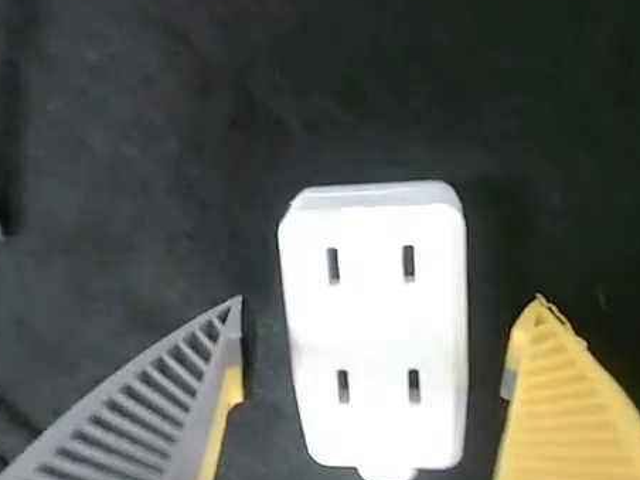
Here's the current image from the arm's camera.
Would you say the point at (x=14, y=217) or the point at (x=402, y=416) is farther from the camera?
point at (x=14, y=217)

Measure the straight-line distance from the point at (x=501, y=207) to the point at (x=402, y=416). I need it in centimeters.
4.1

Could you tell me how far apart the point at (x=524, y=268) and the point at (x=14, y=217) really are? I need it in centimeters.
10.1

